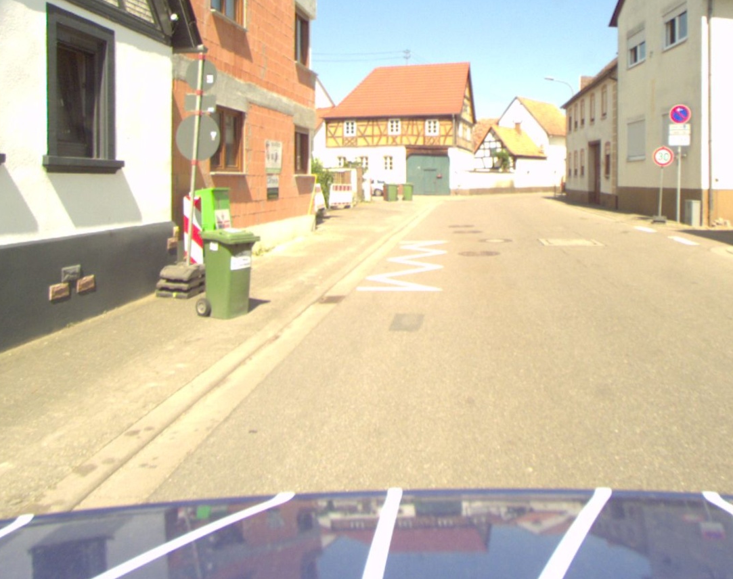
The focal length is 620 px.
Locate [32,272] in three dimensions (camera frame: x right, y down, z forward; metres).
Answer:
(-2.96, -0.19, 5.72)

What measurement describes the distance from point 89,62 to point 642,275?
339 inches

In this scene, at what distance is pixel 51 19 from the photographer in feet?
18.3

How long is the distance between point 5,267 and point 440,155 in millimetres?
44684

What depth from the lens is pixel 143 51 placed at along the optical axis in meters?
7.18

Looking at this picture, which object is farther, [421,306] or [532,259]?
[532,259]

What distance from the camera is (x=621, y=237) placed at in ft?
52.0

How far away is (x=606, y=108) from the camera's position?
27.7 meters

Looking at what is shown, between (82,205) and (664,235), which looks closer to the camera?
(82,205)

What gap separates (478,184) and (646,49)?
1052 inches

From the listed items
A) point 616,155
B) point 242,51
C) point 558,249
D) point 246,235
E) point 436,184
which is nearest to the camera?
point 242,51

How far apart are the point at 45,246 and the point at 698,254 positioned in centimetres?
1208

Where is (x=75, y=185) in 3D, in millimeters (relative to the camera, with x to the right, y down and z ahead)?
(-2901, -1063, 6237)

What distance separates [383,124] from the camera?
48.3 meters

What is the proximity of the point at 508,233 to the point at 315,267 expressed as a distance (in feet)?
24.9

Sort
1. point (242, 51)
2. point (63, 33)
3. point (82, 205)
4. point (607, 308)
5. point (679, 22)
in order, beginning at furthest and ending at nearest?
point (679, 22)
point (242, 51)
point (607, 308)
point (82, 205)
point (63, 33)

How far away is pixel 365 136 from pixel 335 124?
2993mm

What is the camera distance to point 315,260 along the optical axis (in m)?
12.0

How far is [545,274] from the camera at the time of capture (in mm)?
10126

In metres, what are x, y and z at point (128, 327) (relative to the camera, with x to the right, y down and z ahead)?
(-2.52, 0.36, 6.88)

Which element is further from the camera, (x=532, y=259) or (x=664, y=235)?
(x=664, y=235)

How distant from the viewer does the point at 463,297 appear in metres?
8.55

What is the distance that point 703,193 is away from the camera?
18119 mm
